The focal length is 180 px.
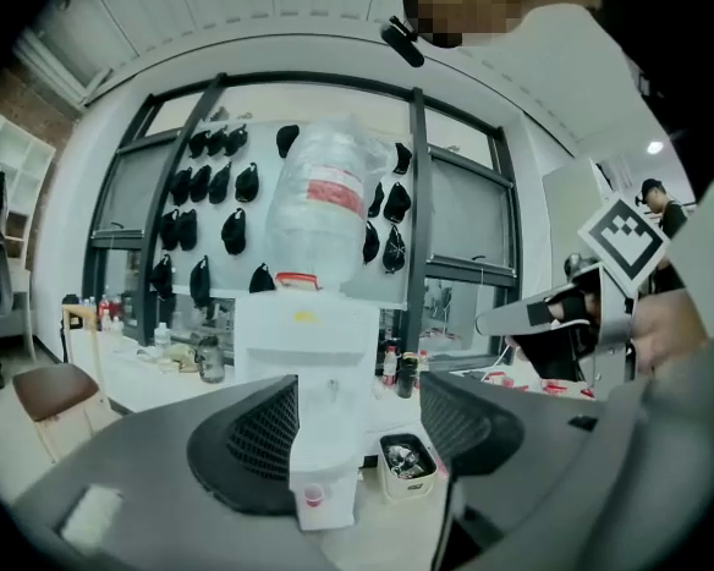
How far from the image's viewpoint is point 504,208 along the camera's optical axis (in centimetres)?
120.0

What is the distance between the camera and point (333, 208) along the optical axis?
1.321 feet

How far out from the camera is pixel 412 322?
1.001m

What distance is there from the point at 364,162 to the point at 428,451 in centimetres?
108.3

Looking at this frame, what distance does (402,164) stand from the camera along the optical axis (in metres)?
1.055

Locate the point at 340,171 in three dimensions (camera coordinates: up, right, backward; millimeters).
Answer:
(278, -41, -407)

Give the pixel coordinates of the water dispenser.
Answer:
(308, 340)

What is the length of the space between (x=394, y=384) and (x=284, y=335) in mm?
740

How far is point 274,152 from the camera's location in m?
0.969

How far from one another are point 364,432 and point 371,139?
778 millimetres

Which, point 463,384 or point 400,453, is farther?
point 400,453

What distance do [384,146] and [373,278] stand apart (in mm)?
713

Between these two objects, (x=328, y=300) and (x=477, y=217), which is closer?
(x=328, y=300)

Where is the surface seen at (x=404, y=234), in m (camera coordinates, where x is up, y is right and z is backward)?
(0.315, 0.287, -1.081)

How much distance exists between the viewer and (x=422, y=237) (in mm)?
1026

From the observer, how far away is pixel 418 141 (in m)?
1.037

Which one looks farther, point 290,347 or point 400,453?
point 400,453

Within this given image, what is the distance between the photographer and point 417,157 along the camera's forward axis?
3.388 ft
